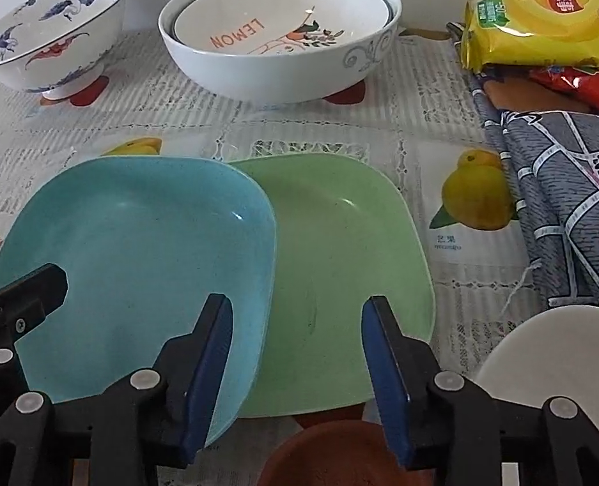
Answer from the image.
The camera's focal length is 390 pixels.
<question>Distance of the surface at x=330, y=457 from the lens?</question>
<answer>around 15 cm</answer>
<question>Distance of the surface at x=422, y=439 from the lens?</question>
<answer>around 7 cm</answer>
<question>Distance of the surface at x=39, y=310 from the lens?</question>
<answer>around 12 cm</answer>
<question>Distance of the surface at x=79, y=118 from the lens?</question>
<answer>around 30 cm</answer>
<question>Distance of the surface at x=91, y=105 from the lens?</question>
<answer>around 31 cm</answer>
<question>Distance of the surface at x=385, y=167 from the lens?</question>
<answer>around 25 cm</answer>
